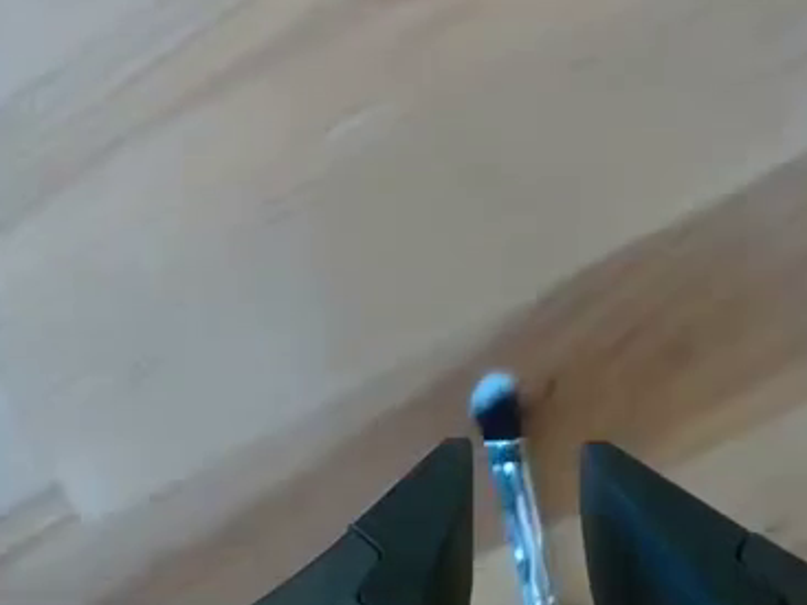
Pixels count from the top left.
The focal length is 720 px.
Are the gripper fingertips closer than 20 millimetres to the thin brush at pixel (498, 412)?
no
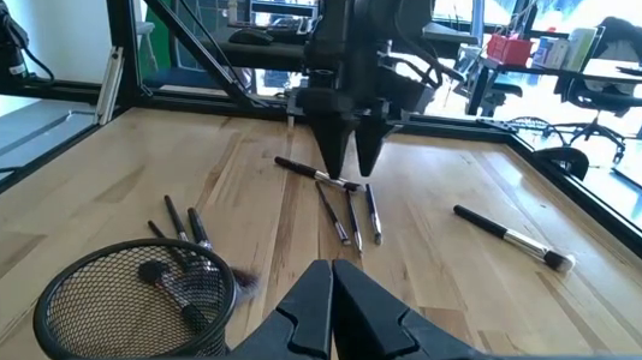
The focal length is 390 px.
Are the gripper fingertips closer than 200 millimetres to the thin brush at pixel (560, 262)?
no
